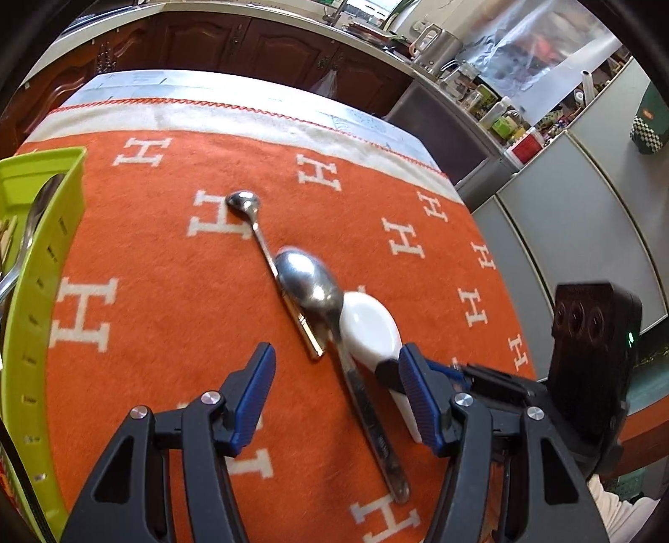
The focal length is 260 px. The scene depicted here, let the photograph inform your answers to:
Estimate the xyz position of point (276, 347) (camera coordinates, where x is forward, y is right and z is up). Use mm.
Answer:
(145, -34, -45)

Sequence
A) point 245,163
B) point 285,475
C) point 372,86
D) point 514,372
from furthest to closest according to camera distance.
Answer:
point 372,86
point 514,372
point 245,163
point 285,475

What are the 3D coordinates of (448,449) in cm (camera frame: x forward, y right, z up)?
(5.8, 3.4, -5.3)

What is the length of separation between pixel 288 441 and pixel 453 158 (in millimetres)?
917

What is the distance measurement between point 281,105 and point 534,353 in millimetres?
776

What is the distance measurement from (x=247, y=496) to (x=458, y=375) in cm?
13.7

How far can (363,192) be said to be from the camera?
0.877ft

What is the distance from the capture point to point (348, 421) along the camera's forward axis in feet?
0.458

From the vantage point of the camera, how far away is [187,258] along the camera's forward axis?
14.5 cm

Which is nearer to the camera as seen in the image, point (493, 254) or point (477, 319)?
point (477, 319)

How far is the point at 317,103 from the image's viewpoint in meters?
0.362

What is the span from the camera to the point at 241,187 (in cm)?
19.4

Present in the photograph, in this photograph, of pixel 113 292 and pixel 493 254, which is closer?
pixel 113 292

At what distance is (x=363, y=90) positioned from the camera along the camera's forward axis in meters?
0.942

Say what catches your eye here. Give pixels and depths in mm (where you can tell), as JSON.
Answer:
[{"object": "orange cloth", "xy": [167, 292], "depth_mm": 128}, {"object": "small teaspoon", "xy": [243, 202], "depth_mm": 179}, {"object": "spoon", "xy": [36, 208]}, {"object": "green tray", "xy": [41, 292]}]

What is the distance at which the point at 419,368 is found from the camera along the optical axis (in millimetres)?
93

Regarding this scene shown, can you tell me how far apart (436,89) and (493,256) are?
68.4 centimetres

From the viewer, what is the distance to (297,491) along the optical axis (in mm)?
103
